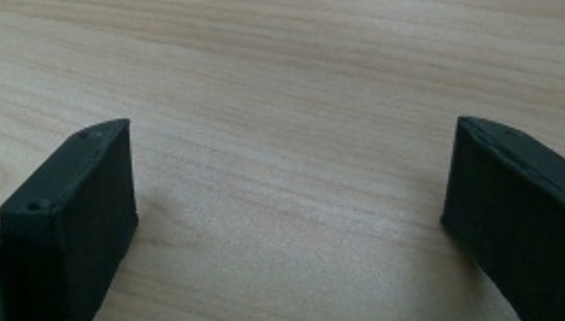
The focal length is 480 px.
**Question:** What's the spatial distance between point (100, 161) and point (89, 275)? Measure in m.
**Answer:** 0.017 meters

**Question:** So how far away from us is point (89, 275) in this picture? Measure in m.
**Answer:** 0.072 meters

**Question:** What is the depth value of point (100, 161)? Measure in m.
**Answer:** 0.075 meters

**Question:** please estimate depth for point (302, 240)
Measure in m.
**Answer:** 0.107 meters

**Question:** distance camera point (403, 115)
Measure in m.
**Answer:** 0.121 meters

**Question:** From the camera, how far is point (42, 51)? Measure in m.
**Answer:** 0.127 meters

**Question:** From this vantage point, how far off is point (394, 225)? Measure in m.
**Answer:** 0.110 meters

